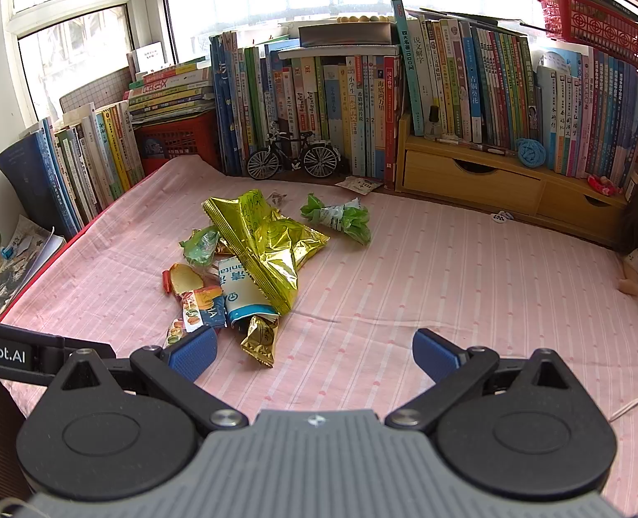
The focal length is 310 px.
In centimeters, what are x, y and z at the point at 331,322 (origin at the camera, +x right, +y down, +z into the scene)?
(1.3, 6.7, 32.2)

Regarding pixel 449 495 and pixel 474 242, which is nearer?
pixel 449 495

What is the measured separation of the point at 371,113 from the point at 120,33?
0.79 metres

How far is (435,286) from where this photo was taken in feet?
1.14

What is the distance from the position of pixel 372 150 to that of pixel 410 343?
1.196 ft

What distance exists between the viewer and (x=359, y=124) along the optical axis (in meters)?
0.50

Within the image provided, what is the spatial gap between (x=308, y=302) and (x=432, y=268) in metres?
0.16

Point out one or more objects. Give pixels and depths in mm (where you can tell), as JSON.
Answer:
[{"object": "big gold bag", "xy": [271, 242], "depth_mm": 360}, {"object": "small gold packet", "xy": [261, 339], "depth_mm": 289}, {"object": "model bicycle", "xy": [293, 156], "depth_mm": 568}, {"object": "red basket", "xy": [591, 20]}]

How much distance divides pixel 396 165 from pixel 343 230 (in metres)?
0.17

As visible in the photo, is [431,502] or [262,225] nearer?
[431,502]

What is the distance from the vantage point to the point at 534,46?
1.053ft

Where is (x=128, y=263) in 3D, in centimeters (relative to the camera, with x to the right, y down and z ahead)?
(-29.7, 0.7, 41.7)

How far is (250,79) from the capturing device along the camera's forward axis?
1.601 ft

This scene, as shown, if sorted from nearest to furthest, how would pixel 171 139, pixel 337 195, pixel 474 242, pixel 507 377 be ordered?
pixel 507 377 < pixel 474 242 < pixel 337 195 < pixel 171 139

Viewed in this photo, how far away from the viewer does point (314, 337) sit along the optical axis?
31.0cm

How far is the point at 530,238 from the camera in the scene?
396 mm

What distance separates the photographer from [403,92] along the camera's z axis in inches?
17.01

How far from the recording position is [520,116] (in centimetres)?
39.4
